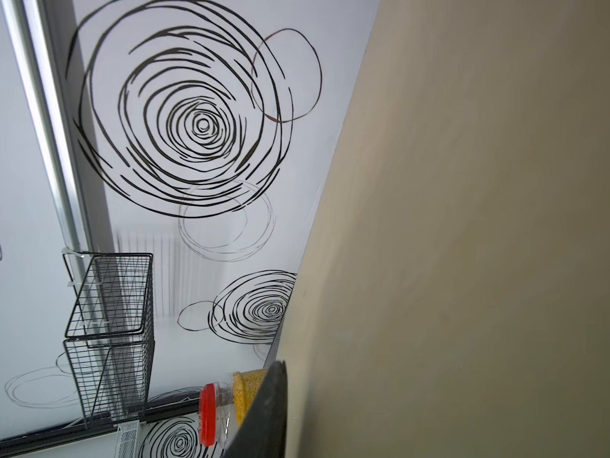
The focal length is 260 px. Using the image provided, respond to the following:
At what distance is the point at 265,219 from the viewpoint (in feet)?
1.806

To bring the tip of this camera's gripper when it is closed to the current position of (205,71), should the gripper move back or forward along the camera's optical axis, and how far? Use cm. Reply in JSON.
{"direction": "forward", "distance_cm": 26.9}

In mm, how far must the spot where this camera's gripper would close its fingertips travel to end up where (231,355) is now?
849

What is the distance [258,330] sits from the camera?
0.794 m

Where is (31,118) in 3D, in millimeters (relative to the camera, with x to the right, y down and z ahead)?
(-327, -123, 311)

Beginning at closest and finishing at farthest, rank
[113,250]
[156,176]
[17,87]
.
[17,87], [156,176], [113,250]

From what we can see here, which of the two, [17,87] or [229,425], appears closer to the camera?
[17,87]

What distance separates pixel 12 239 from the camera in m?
0.416

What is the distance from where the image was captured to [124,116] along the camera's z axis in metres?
0.370

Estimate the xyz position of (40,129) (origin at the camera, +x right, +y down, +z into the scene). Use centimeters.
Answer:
(-32.2, -11.4, 31.8)

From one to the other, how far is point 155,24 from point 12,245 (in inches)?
15.81

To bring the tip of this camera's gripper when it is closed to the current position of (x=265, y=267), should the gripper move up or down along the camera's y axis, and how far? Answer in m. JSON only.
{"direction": "down", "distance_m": 0.039}

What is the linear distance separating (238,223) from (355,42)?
36.5 centimetres

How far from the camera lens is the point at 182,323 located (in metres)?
0.681

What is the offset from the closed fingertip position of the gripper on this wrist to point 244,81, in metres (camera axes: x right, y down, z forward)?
(-0.093, -0.256, 0.290)

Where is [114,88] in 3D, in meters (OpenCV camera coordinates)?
(-0.255, -0.176, 0.347)

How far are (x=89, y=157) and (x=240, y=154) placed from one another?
0.219 m

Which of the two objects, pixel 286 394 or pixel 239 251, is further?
pixel 239 251

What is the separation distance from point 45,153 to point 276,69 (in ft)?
1.064

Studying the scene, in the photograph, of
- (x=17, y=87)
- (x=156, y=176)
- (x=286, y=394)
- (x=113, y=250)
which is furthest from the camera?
(x=113, y=250)

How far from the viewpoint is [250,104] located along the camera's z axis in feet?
1.332

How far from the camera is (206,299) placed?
65.0 cm

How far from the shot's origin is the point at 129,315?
0.562 m

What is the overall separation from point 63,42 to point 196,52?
145 millimetres

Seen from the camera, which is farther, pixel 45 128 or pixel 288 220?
pixel 288 220

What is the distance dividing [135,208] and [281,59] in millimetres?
340

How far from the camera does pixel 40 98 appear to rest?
0.995ft
